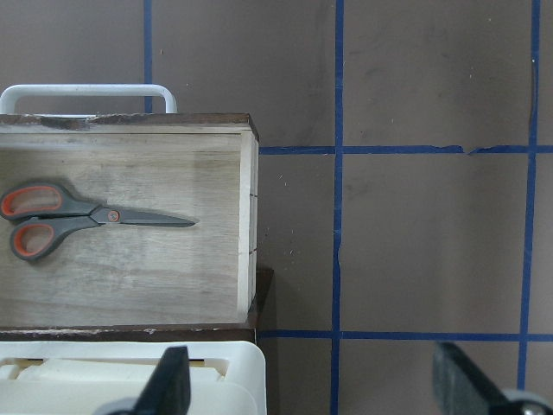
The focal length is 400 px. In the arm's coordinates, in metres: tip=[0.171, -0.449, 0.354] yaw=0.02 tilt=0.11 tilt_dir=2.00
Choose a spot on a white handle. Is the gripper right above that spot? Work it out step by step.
White handle: at (14, 92)
Where the gripper would land: (303, 253)
Error right in the picture ≈ -0.269 m
Error up in the picture ≈ 0.171 m
Picture right, in the arm's axes = (cos(yaw), sin(yaw)) = (cos(0.02), sin(0.02)) = (1.000, 0.020)
Picture up, in the arm's axes = (-sin(yaw), cos(yaw)) = (-0.020, 1.000)
Move = error right × picture right + error up × picture up = -0.269 × (1.000, 0.020) + 0.171 × (-0.020, 1.000) = (-0.272, 0.166) m
Goal = tip + move = (0.171, -0.449) + (-0.272, 0.166) = (-0.101, -0.283) m
Distance to move = √((-0.272)² + 0.166²) = 0.319 m
Lined up (within 0.02 m)? 0.319 ≥ 0.02, so no
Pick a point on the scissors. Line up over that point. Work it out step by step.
Scissors: at (53, 212)
Where the gripper would land: (303, 253)
Error right in the picture ≈ -0.249 m
Error up in the picture ≈ 0.059 m
Picture right, in the arm's axes = (cos(yaw), sin(yaw)) = (cos(0.02), sin(0.02)) = (1.000, 0.020)
Picture up, in the arm's axes = (-sin(yaw), cos(yaw)) = (-0.020, 1.000)
Move = error right × picture right + error up × picture up = -0.249 × (1.000, 0.020) + 0.059 × (-0.020, 1.000) = (-0.250, 0.054) m
Goal = tip + move = (0.171, -0.449) + (-0.250, 0.054) = (-0.079, -0.395) m
Distance to move = √((-0.250)² + 0.054²) = 0.256 m
Lined up already (within 0.02 m)? 0.256 ≥ 0.02, so no
